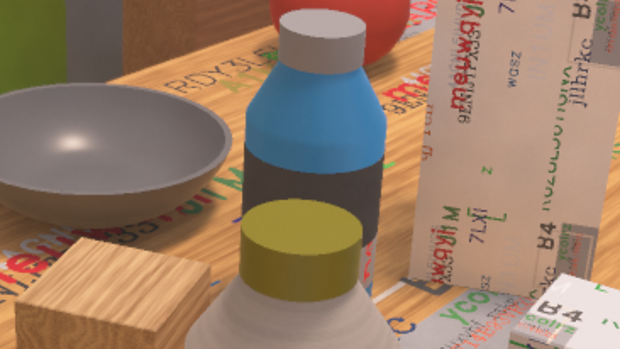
Q: How far away from the viewer does the bowl seen at (90, 151) sit?
A) 105.5 in
B) 65.6 in
C) 25.3 in
D) 40.8 in
A: C)
Q: How far away from the viewer does pixel (580, 132) sit?
A) 13.1 in
B) 8.3 in
C) 20.7 in
D) 5.3 in
A: C)
Q: How far away from the viewer does pixel (12, 65) sit?
A) 174.1 in
B) 29.4 in
C) 53.2 in
D) 96.2 in
A: D)
Q: How far away from the viewer does pixel (336, 110) sit?
A) 29.6 in
B) 19.3 in
C) 12.6 in
A: B)
